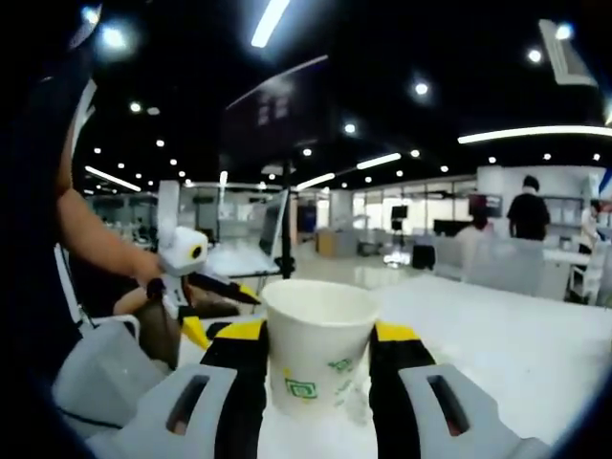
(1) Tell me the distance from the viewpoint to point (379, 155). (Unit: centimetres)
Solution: 421.9
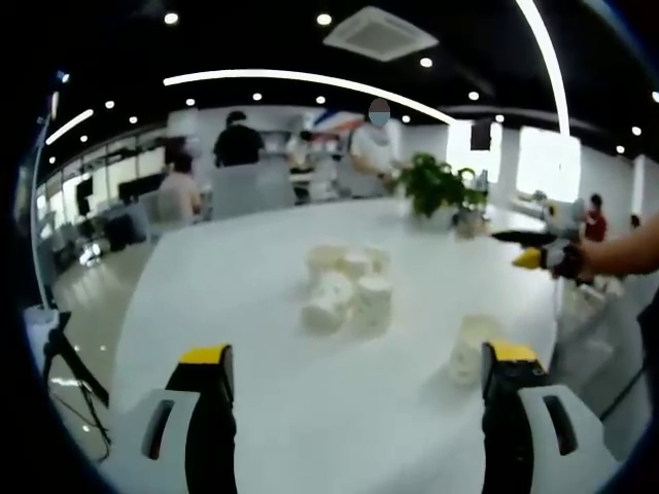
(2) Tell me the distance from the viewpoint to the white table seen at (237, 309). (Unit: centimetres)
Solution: 35.6
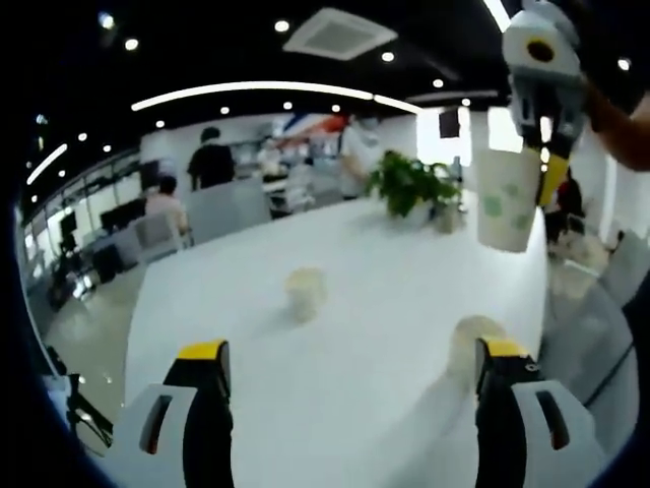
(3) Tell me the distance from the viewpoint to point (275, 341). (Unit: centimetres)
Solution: 35.5
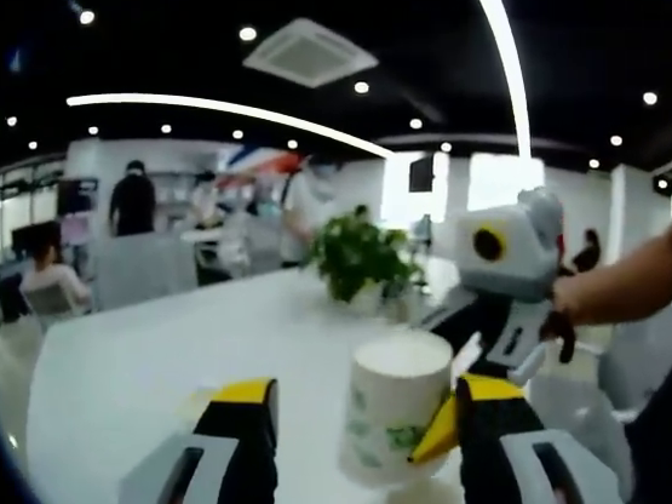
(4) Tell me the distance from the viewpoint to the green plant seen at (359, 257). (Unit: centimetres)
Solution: 72.8
